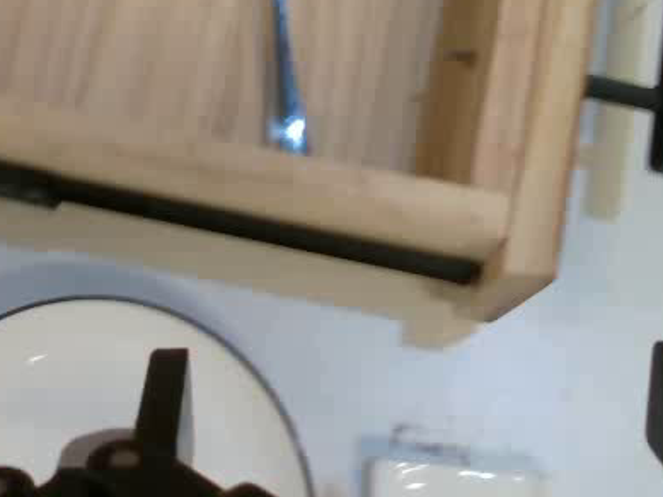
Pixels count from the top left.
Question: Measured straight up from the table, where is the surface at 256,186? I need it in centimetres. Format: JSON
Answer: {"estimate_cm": 10.4}

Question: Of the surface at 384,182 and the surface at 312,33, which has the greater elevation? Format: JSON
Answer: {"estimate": "surface at 384,182"}

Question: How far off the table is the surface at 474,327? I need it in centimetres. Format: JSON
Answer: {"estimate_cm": 0.0}

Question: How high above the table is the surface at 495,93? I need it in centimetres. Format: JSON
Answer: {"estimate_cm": 11.0}

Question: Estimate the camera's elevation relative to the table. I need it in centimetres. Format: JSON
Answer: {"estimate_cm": 44.7}

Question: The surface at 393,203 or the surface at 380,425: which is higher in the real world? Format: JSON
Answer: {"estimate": "surface at 393,203"}

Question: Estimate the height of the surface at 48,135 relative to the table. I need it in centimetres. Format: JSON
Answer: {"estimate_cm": 11.9}

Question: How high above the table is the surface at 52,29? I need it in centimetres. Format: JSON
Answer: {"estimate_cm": 2.4}

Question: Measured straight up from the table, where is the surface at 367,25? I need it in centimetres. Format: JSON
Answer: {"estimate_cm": 2.2}

